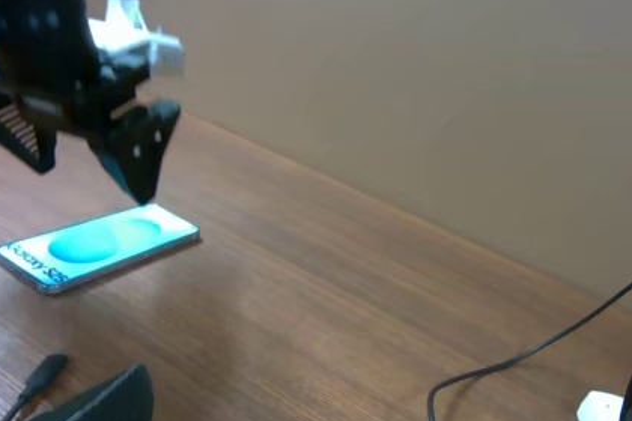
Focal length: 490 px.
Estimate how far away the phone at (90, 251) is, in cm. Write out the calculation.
Physical span ~ 14.3 cm
Edges: (14, 273), (191, 224)
Span in pixels = sqrt((191 - 14)**2 + (273 - 224)**2) = 184 px
Distance from the camera = focal length * physical span / span in pixels = 490 * 14.3 / 184 = 38.1 cm
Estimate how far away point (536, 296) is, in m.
0.554
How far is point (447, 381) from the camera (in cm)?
38.5
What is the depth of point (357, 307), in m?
0.439
